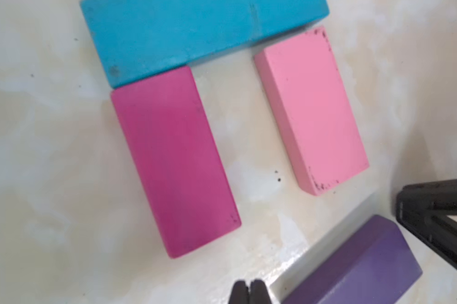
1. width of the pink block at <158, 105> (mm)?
28 mm
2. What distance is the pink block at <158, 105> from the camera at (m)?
0.108 m
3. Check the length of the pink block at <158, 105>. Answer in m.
0.060 m
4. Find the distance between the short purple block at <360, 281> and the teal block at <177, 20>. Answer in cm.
12.6 cm
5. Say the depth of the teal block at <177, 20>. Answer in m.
0.110 m
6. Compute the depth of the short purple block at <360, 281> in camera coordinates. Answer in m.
0.134 m
